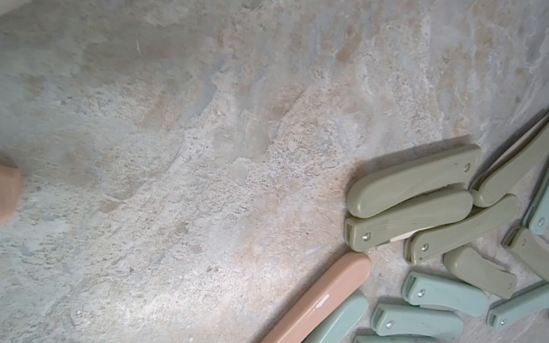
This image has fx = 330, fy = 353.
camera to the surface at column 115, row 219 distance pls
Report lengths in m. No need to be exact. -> 0.14 m.
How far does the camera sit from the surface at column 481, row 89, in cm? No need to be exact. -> 21 cm.
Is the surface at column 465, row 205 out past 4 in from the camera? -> Yes.
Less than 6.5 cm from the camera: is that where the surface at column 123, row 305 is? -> No.
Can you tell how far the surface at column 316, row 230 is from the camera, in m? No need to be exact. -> 0.19 m.
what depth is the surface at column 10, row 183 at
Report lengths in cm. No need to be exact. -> 11 cm.
